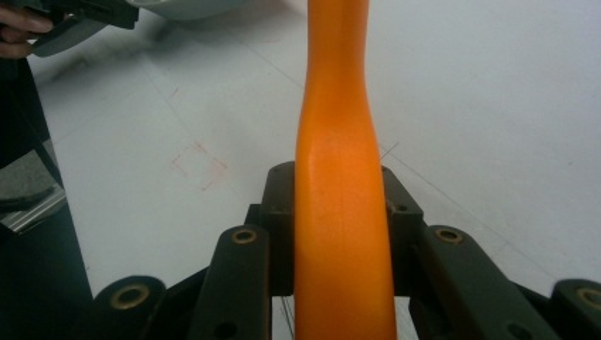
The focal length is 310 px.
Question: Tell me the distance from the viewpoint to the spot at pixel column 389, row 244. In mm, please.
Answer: 76 millimetres, roughly.

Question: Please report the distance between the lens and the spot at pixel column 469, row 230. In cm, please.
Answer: Estimated at 16.0 centimetres.

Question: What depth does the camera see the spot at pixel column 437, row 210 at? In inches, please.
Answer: Maybe 6.7 inches.

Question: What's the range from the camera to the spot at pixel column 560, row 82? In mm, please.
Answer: 195 millimetres from the camera.

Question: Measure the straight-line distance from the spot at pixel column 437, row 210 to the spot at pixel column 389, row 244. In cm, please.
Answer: Roughly 10.8 centimetres.

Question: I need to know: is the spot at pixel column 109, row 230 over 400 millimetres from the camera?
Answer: no

